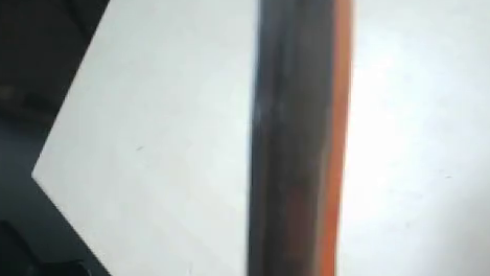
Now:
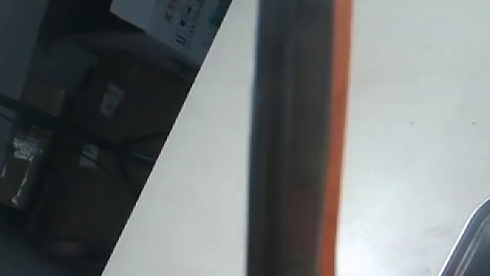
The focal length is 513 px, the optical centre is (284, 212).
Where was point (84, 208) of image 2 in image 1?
[18, 46]
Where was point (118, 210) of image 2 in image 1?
[61, 51]
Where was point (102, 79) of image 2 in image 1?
out of view
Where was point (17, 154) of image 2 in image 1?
out of view
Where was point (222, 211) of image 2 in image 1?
[234, 22]
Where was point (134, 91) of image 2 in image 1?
out of view
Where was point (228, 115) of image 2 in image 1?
out of view
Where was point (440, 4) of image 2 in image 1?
out of view
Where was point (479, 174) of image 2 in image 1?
out of view
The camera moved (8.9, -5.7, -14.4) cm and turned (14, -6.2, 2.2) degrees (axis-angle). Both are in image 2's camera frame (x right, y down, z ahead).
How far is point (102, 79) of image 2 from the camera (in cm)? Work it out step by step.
Match in image 1: out of view, so can't triangulate
Depth ~ 182.5 cm
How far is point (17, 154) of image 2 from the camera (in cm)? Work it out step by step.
Match in image 1: out of view, so can't triangulate
Depth ~ 174.1 cm
